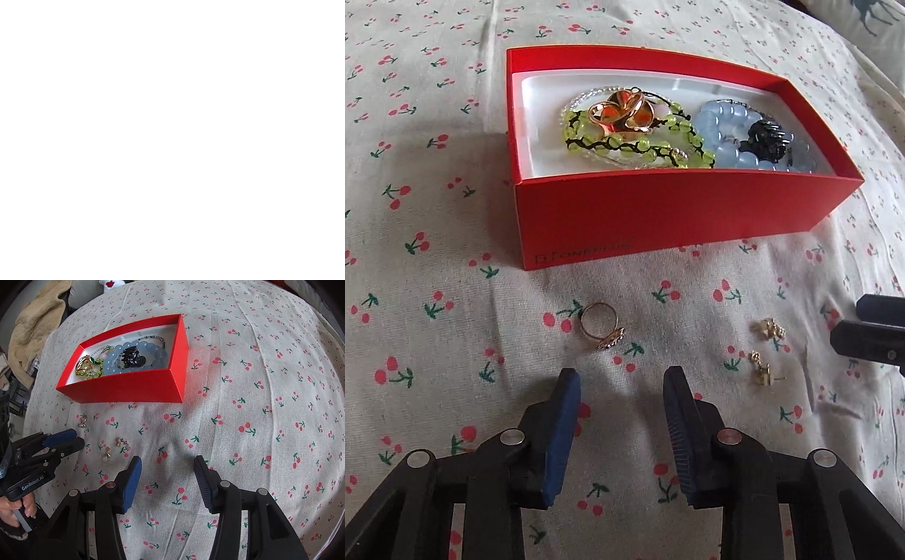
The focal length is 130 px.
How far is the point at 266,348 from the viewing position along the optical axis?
0.129 meters

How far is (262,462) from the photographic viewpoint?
10.4 cm

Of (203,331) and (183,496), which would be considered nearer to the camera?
(183,496)

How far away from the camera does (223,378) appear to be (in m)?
0.134

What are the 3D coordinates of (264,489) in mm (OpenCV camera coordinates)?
(62, 41, 62)

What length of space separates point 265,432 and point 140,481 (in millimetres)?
138

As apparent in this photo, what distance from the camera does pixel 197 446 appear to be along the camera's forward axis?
0.124 metres

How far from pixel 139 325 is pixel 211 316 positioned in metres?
0.127

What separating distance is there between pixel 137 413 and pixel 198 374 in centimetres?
8.5

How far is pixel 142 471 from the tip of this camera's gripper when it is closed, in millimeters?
31

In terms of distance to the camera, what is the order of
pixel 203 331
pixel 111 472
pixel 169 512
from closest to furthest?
pixel 169 512, pixel 111 472, pixel 203 331

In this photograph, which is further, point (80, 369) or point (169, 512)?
point (80, 369)

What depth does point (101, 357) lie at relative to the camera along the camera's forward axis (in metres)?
0.145

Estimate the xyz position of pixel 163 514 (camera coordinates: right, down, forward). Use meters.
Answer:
(-0.006, 0.085, 0.109)

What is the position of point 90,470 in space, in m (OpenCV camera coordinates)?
(-0.103, 0.058, 0.144)

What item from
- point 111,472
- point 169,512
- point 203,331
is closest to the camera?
point 169,512

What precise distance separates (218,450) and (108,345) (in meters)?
0.198

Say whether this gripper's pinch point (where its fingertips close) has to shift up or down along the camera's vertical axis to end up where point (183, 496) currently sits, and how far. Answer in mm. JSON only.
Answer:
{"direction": "down", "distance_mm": 29}

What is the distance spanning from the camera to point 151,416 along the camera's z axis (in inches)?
5.72

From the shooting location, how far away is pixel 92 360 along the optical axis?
145 mm

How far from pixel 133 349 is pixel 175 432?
9.8cm

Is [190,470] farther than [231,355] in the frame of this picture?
No

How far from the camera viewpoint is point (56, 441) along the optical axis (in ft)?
0.456

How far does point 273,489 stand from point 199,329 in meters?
0.233

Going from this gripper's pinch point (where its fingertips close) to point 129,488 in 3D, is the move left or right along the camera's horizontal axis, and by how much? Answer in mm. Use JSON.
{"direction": "left", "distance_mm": 28}

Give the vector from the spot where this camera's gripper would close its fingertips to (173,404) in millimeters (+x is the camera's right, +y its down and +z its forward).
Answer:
(4, -59, 11)

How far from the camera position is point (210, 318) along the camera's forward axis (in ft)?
0.525
